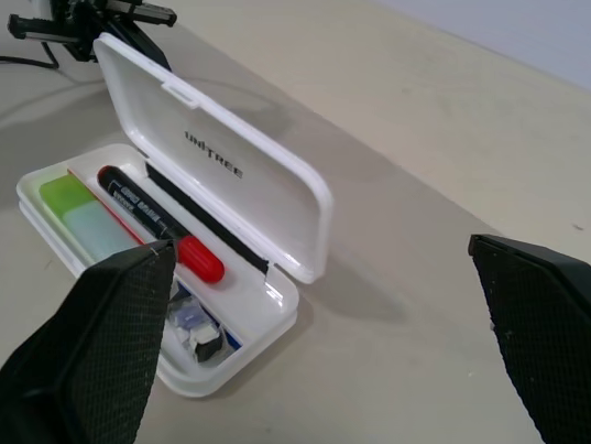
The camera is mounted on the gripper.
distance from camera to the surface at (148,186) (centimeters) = 32
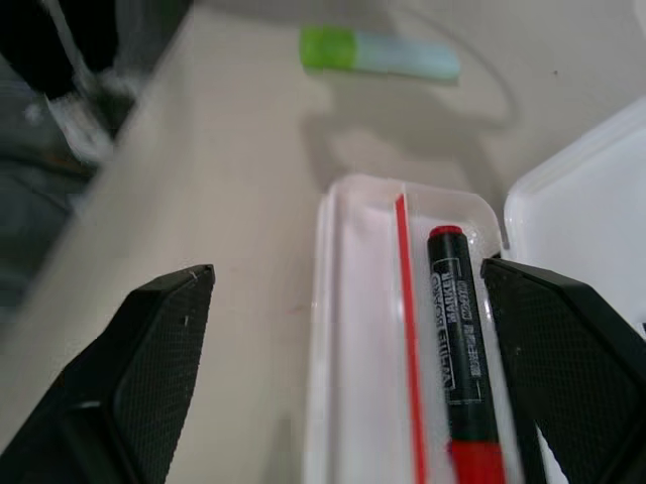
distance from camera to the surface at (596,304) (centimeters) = 7
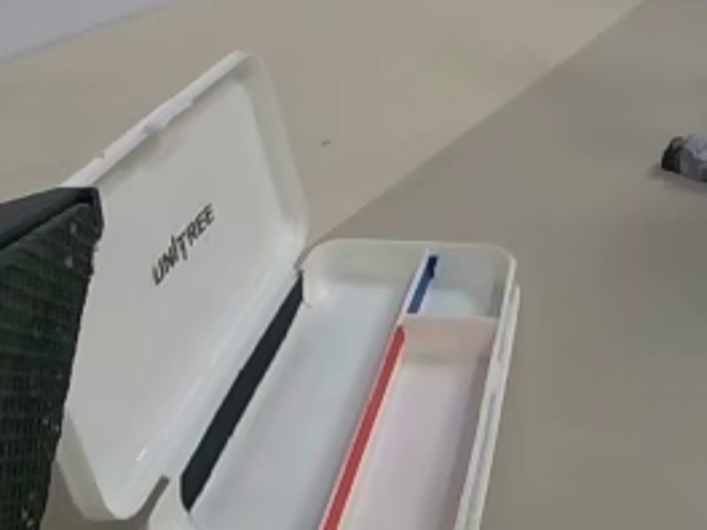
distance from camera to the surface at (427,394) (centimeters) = 37
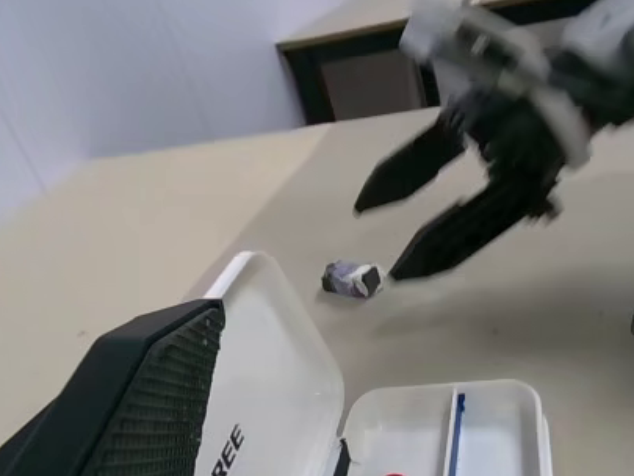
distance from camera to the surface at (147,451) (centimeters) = 7
